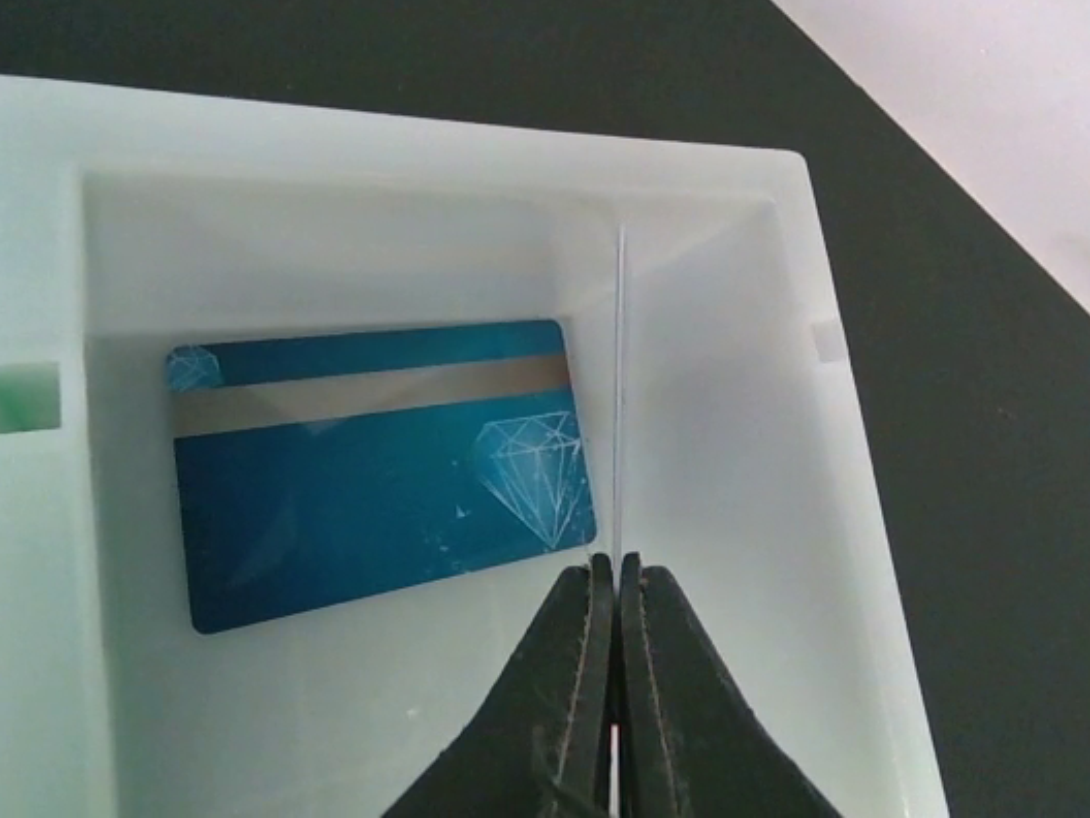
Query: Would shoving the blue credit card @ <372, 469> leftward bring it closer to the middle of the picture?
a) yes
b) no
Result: b) no
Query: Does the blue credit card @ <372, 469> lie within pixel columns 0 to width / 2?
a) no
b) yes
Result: b) yes
